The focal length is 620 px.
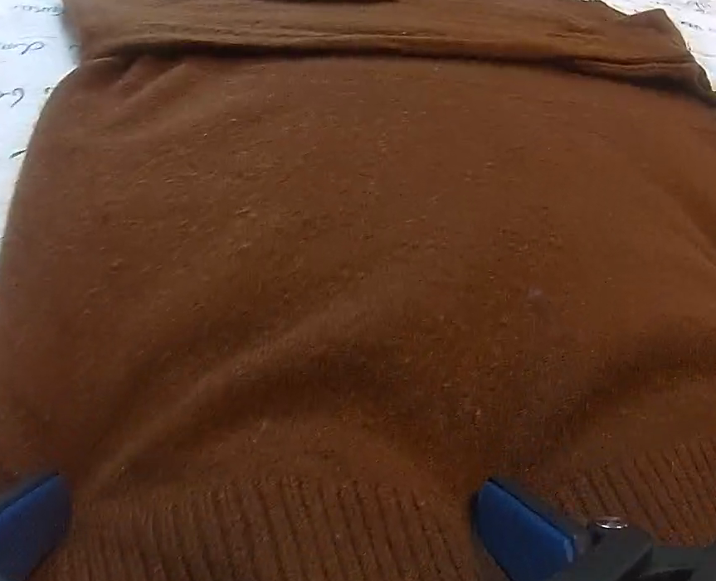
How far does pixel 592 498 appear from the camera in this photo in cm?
13.8

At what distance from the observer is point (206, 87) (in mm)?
266

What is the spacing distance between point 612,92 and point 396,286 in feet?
0.782

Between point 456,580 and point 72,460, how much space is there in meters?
0.091

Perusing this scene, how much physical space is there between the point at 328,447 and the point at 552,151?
7.12 inches

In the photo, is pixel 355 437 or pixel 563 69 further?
pixel 563 69

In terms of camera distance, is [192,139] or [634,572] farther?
[192,139]

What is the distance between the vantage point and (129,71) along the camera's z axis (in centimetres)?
26.9

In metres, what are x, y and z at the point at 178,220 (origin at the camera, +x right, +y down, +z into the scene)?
(-0.056, -0.023, 0.189)

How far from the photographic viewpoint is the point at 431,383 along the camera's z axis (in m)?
0.156

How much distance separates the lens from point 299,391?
0.148 m

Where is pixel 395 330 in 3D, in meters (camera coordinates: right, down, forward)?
(0.010, 0.010, 0.162)

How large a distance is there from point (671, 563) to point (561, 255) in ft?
0.420

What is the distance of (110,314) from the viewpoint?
0.518ft

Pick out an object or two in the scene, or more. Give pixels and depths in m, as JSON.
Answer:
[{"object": "brown knit sweater", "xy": [350, 218], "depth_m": 0.199}, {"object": "ribbed hem", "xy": [284, 558], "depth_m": 0.115}]

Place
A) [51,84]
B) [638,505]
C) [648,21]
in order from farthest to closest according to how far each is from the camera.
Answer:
[648,21], [51,84], [638,505]

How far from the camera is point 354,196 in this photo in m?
0.209

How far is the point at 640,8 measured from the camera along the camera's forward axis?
517 millimetres
